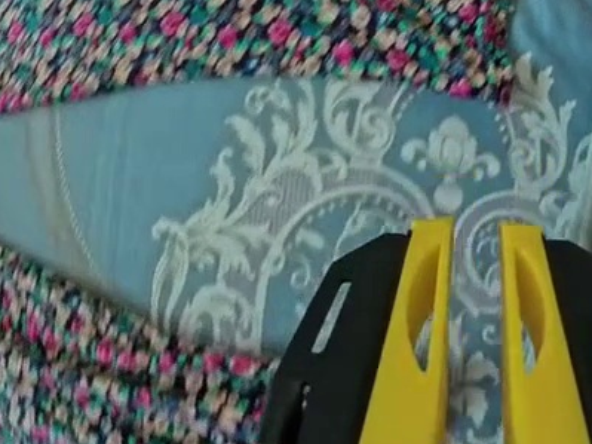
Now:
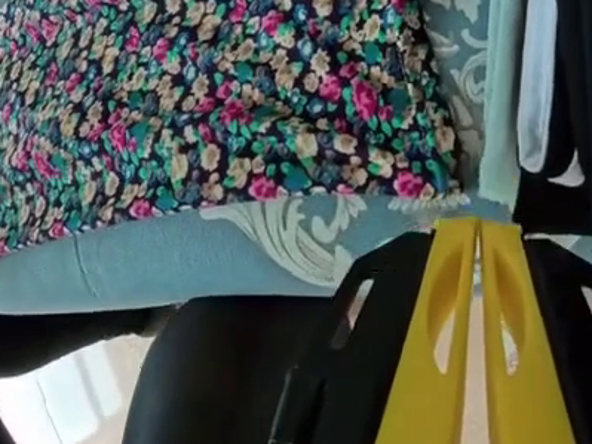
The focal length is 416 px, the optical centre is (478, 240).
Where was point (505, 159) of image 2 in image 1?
out of view
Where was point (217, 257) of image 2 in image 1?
out of view
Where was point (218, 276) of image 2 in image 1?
out of view
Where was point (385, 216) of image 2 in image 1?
out of view
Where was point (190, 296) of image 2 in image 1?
out of view
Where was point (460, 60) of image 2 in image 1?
out of view
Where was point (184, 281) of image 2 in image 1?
out of view
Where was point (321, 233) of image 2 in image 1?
out of view
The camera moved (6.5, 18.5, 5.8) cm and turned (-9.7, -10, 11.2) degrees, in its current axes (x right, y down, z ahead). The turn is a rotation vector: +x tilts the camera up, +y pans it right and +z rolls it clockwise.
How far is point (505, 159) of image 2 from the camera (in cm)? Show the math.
Same point in image 1: out of view, so can't triangulate
Depth by eye ≈ 18.4 cm
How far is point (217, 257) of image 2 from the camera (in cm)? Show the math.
Same point in image 1: out of view, so can't triangulate
Depth by eye ≈ 20.3 cm
